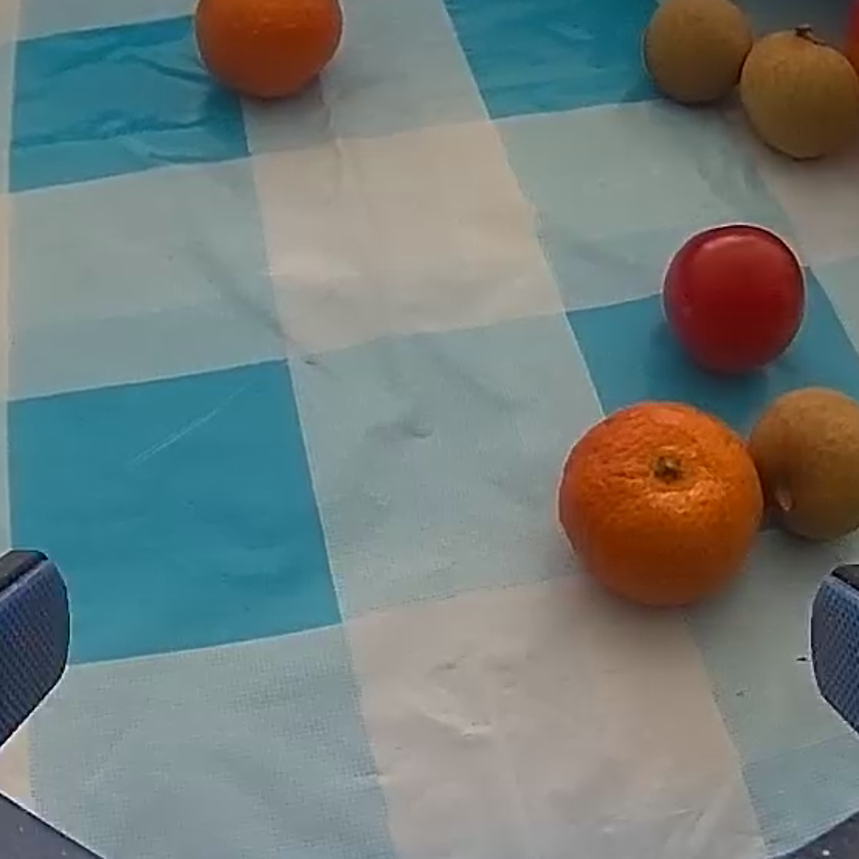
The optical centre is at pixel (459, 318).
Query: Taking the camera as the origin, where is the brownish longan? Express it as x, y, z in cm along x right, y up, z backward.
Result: 6.3, -2.6, -19.0
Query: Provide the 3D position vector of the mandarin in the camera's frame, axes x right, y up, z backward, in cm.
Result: 3.3, -3.1, -17.8
